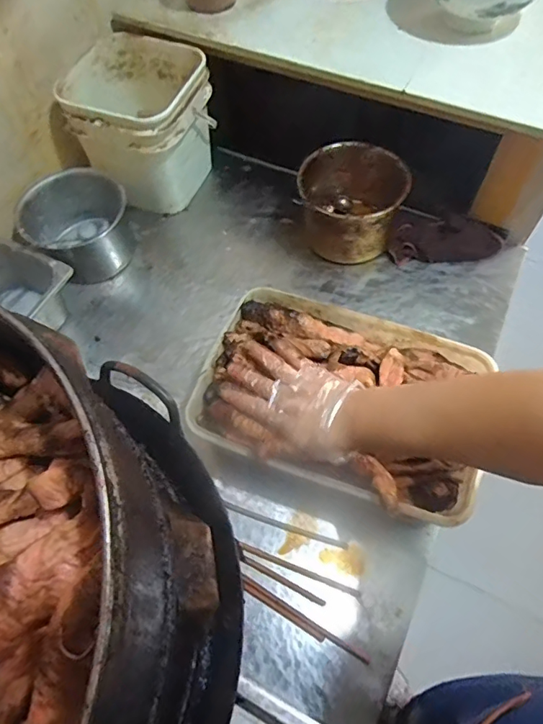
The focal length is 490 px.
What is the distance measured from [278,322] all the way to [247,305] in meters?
0.054

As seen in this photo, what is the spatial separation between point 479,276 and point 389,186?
0.717 ft

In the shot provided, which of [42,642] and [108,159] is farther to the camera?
[108,159]

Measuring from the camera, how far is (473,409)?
419mm

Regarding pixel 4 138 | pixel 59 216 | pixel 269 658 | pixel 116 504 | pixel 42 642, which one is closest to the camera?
pixel 116 504

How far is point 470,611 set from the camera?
48.81 inches

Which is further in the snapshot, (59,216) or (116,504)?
(59,216)

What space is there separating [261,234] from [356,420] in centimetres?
48.0

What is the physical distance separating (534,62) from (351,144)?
0.907ft

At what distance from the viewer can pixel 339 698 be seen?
55.1cm

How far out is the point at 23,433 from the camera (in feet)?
1.014

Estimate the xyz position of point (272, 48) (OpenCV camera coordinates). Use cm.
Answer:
(0.2, -47.3, 74.0)

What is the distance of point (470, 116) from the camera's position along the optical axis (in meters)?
0.689

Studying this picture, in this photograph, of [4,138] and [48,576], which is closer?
[48,576]

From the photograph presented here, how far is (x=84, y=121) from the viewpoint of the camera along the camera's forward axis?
2.463 feet

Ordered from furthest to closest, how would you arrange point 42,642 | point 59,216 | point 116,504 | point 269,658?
point 59,216 > point 269,658 > point 42,642 > point 116,504

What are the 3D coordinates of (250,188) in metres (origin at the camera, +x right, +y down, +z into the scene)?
(-0.040, -0.326, 0.921)

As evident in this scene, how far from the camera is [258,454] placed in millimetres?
568

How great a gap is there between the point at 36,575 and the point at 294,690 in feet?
1.360

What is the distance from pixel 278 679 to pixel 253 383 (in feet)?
1.112

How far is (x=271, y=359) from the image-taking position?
58.9 cm

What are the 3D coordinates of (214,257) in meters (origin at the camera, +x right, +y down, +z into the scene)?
(-0.097, -0.179, 0.841)

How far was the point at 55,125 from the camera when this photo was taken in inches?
32.01
